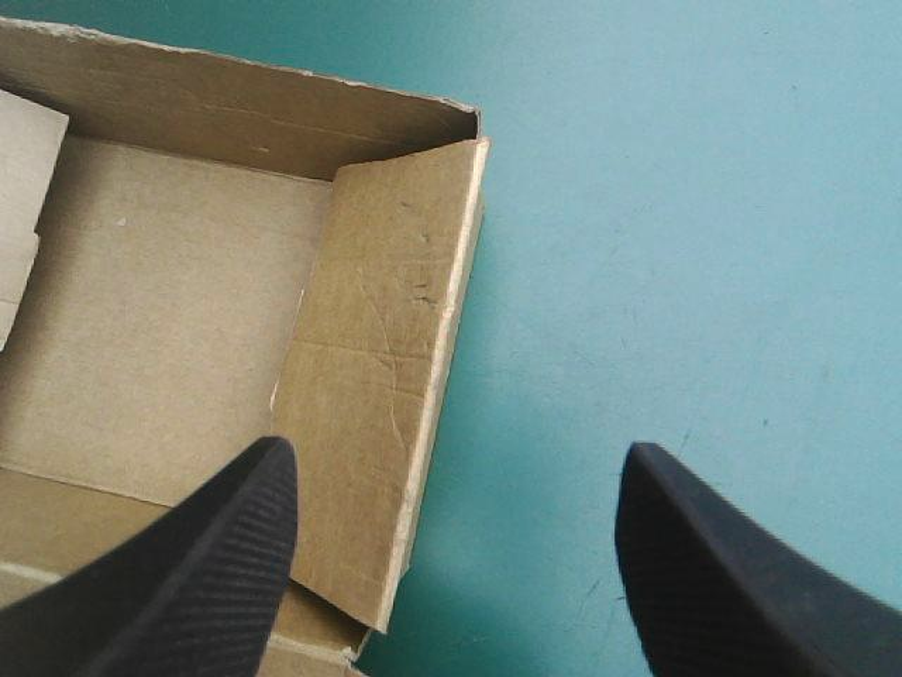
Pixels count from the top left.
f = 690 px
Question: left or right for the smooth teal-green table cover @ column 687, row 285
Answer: Right.

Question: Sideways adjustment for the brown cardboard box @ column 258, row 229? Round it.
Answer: Left by 10 cm.

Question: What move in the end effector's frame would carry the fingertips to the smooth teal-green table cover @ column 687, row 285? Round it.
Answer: Right by 11 cm, down by 4 cm, forward by 22 cm.

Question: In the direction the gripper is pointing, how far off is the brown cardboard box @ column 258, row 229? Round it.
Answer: 25 cm.

